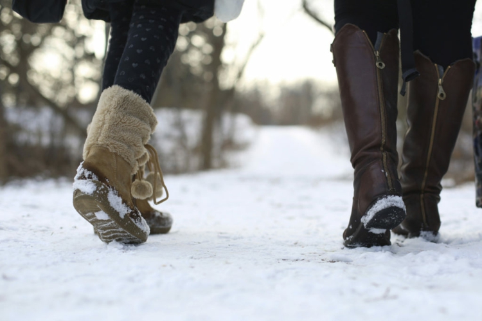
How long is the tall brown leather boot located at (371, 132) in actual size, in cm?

43.9

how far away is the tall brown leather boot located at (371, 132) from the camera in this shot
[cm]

109.8

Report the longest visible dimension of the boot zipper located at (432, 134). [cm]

36.1

